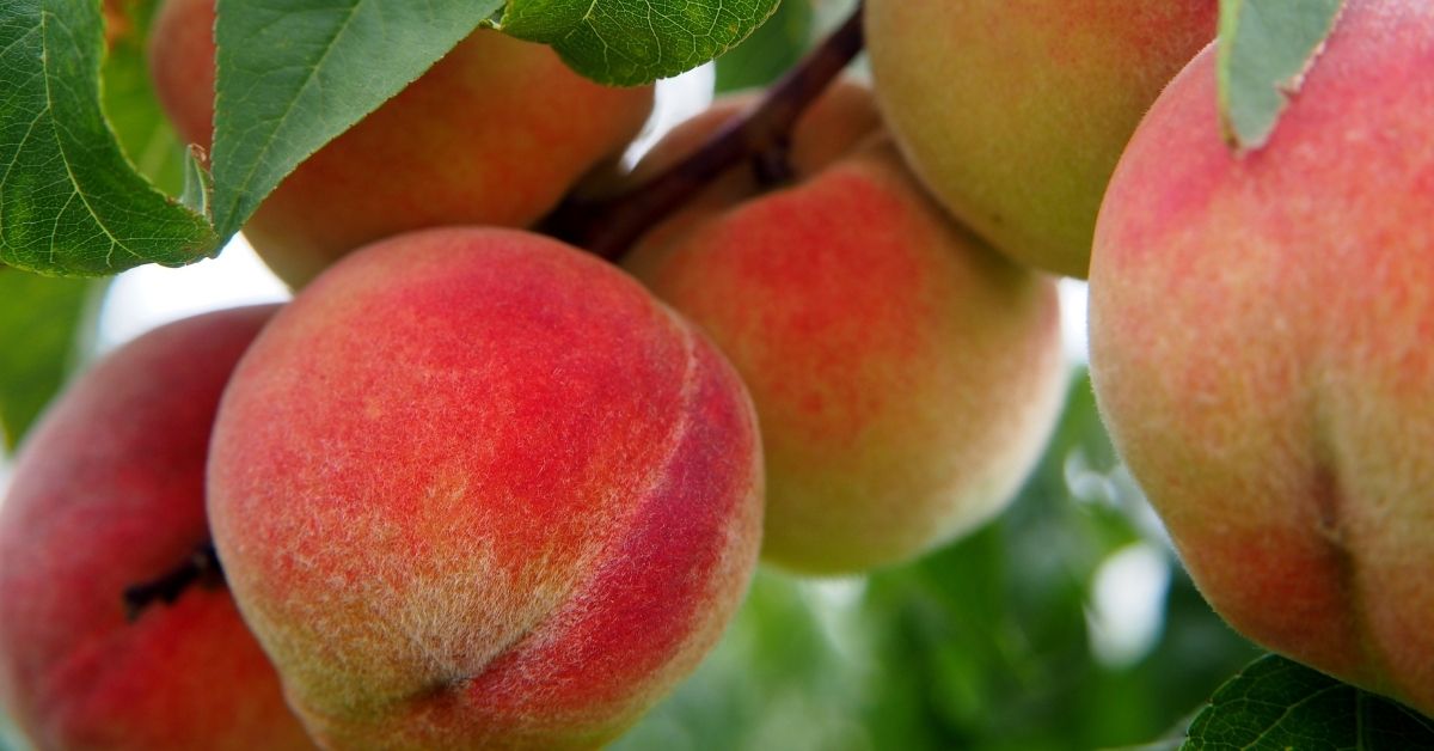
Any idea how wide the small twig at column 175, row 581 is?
approx. 0.3 cm
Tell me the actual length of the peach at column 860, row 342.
approx. 6.8 cm
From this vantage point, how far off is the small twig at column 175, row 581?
approx. 28.2 cm
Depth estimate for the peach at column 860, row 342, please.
approx. 29.7 cm
